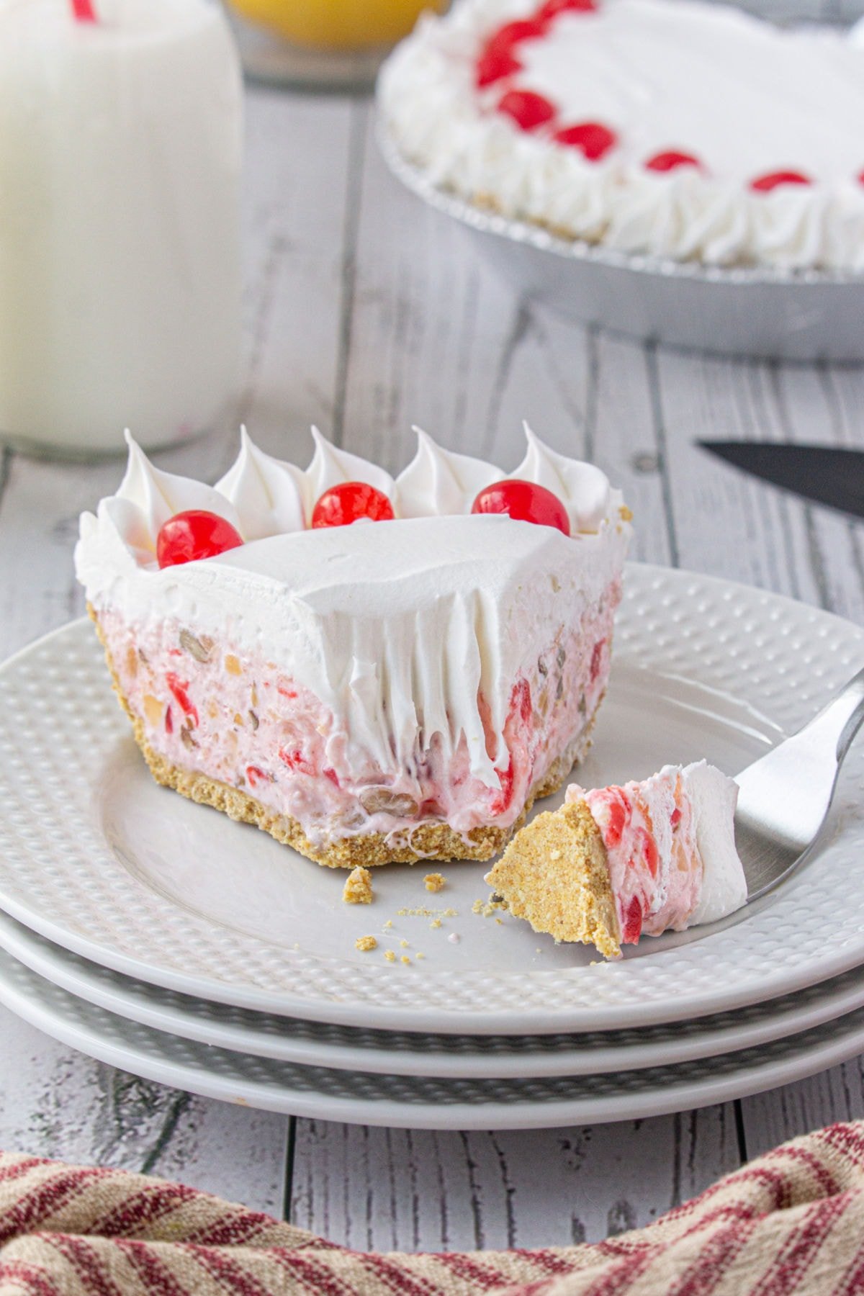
**Question:** Could you tell me whether the slice of pie near x=361, y=639 would fit into a gap 5 centimeters wide? (yes/no)
**Answer:** No

**Question:** Please estimate the real-world length of the red cherry on pie near x=523, y=503, taking its longest visible dimension. Tell me briefly.
**Answer:** About 1.9 centimeters, I think.

**Question:** Please give distance of the slice of pie near x=361, y=639 from the red cherry on pie near x=523, y=503. Tell me briefly.
**Answer:** The distance is about 5.4 centimeters.

